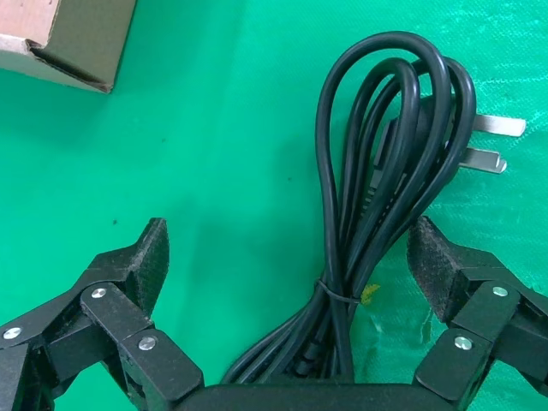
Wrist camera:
In terms of distance to the camera, which is greater: point 485,106 or point 209,182?
1) point 485,106 2) point 209,182
2) point 209,182
If I'm looking through this camera, how far away is point 428,283?
1) 140 millimeters 2) 278 millimeters 3) 1088 millimeters 4) 550 millimeters
1) 140 millimeters
Work out how far point 80,169 is from the camera's viewpoint.
1) 85 millimeters 2) 230 millimeters 3) 378 millimeters 4) 140 millimeters
2) 230 millimeters
Find which of point 318,151 and point 185,195 lies farther from the camera.
1) point 185,195 2) point 318,151
1) point 185,195
what depth is point 431,282 at
1) 138 millimeters 2) 199 millimeters
1) 138 millimeters
How far is point 431,282 from point 485,106?
1) 10 millimeters 2) 21 millimeters 3) 44 millimeters 4) 90 millimeters
4) 90 millimeters
distance point 185,195 and point 80,169
1) 154 millimeters 2) 52 millimeters 3) 75 millimeters 4) 107 millimeters
3) 75 millimeters
